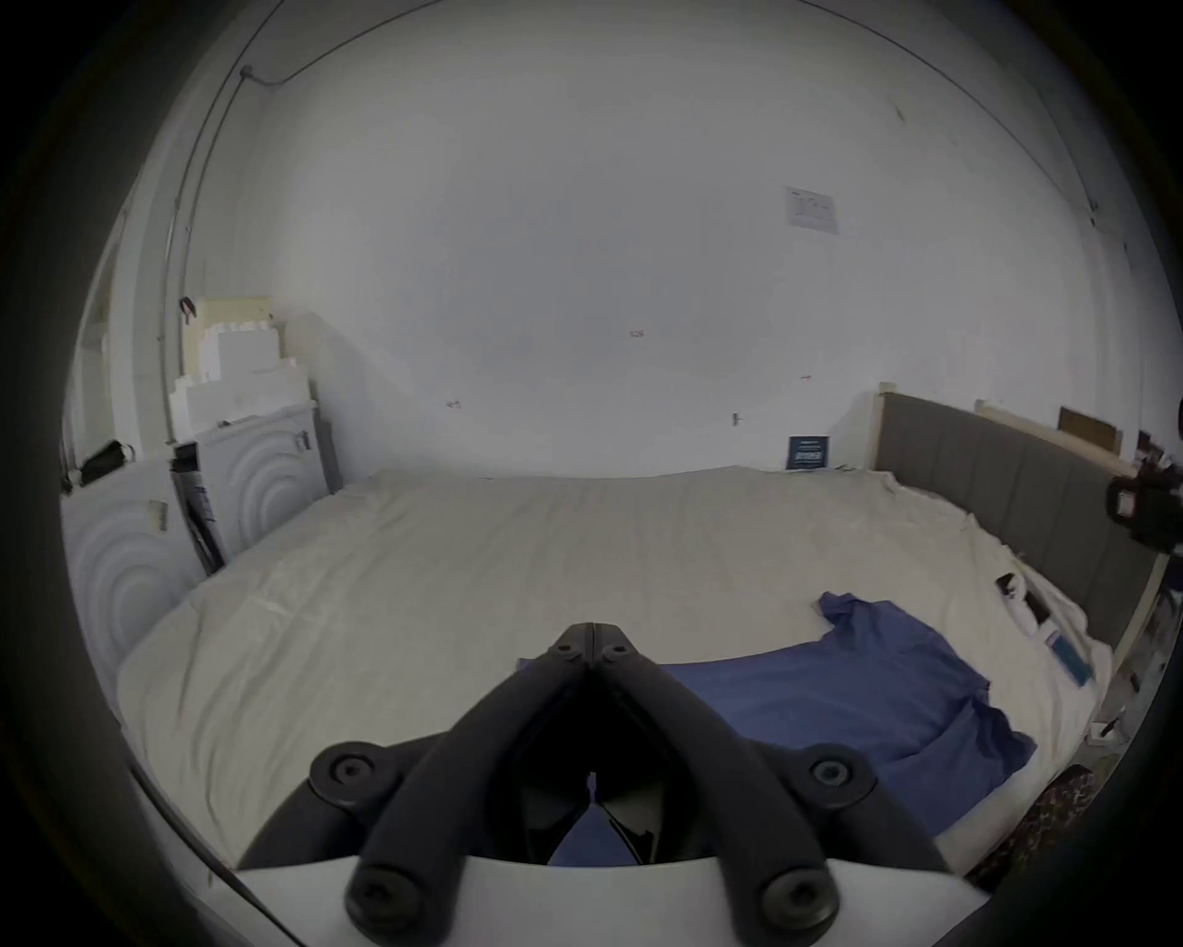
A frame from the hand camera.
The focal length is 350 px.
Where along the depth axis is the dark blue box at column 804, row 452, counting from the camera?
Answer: Approx. 114.6 cm
